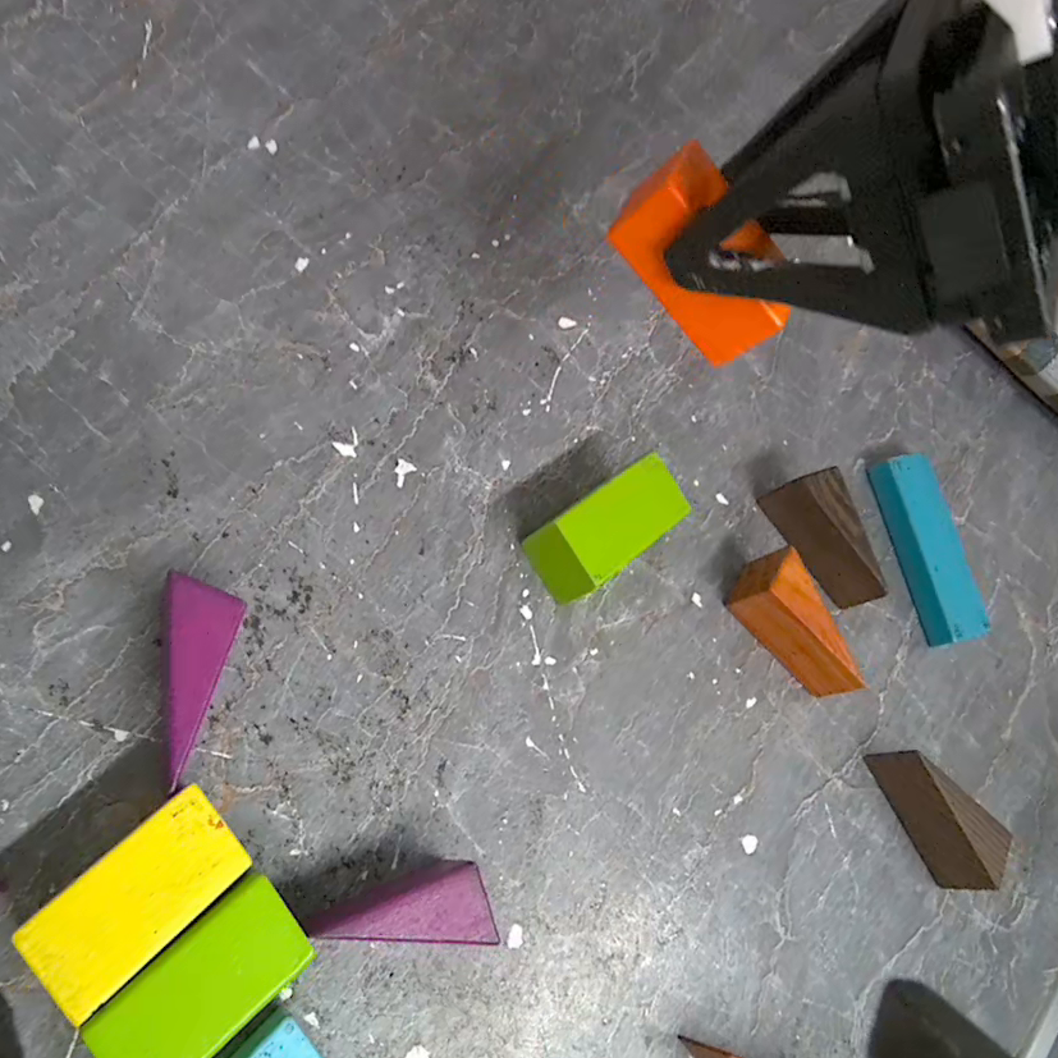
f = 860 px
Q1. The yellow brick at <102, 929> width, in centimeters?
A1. 2.9

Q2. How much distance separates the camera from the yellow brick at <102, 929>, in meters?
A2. 0.234

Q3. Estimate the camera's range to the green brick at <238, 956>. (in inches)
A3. 9.6

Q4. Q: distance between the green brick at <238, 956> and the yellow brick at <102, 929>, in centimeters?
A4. 3.8

